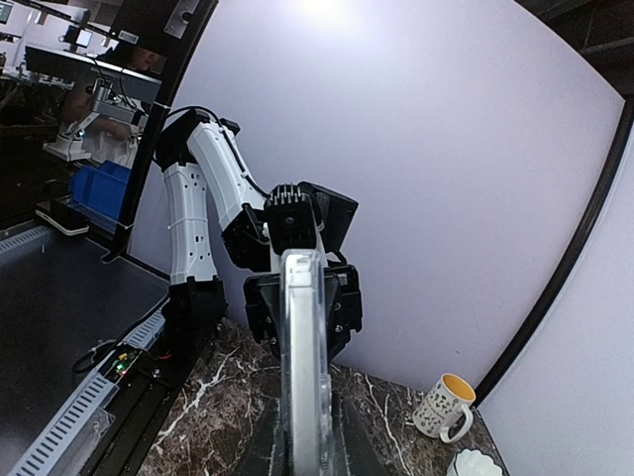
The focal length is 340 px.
- nearer the camera, the surface at column 490, row 407 or the surface at column 444, row 92: the surface at column 444, row 92
- camera depth of the surface at column 181, row 267: 49 centimeters
- the surface at column 141, row 119 depth (from camera): 73 centimeters
- the surface at column 414, row 122 observed depth: 64 centimeters
- Distance (the surface at column 414, row 122, the surface at column 434, row 49): 17 centimeters
- the surface at column 434, row 49 depth: 60 centimeters
- sensor-to-surface at column 80, row 47 distance: 283 centimeters
